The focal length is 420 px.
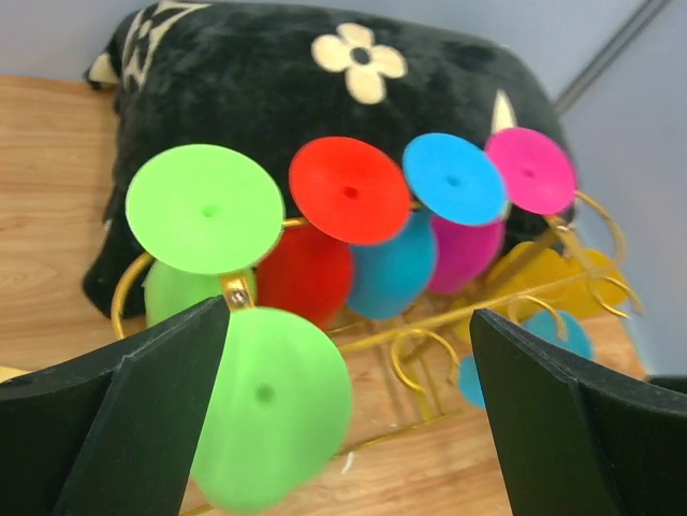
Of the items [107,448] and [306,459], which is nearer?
[107,448]

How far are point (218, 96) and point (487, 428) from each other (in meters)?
0.525

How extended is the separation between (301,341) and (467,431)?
45.3 centimetres

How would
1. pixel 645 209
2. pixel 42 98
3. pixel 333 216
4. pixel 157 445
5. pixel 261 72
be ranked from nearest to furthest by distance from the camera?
pixel 157 445 → pixel 333 216 → pixel 261 72 → pixel 42 98 → pixel 645 209

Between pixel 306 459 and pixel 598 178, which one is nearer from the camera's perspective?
pixel 306 459

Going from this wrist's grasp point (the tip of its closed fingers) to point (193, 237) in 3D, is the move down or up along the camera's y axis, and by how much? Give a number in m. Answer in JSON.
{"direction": "up", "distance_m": 0.030}

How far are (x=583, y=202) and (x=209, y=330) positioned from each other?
0.941 meters

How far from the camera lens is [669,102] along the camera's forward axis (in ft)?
2.369

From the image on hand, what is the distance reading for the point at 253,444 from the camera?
0.520 feet

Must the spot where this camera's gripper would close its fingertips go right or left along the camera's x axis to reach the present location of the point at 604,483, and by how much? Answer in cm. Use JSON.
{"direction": "right", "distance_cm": 4.4}

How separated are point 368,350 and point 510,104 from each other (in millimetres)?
364

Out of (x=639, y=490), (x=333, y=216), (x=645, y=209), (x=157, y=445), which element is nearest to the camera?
(x=639, y=490)

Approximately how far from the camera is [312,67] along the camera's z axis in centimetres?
43.9

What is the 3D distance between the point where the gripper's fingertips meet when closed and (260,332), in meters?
0.051

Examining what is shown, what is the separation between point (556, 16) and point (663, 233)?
429mm

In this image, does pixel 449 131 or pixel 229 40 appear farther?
pixel 449 131

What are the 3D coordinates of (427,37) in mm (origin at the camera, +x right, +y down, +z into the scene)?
(98, -283, 525)

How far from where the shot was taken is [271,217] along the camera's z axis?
0.218 m

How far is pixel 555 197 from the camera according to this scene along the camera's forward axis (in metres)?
0.301

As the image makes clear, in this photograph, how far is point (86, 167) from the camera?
57.0cm

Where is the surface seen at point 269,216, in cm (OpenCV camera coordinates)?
(-4.2, -2.3, 21.9)

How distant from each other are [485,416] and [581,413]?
21.46 inches

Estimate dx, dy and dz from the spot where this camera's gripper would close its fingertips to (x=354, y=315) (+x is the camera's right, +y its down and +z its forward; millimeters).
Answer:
(7, 55, 431)

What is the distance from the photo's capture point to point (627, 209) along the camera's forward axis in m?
0.802

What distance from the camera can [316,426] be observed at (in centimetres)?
16.7

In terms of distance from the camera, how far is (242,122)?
0.417 m

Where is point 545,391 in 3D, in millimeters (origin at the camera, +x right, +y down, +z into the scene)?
(44, 29, 93)
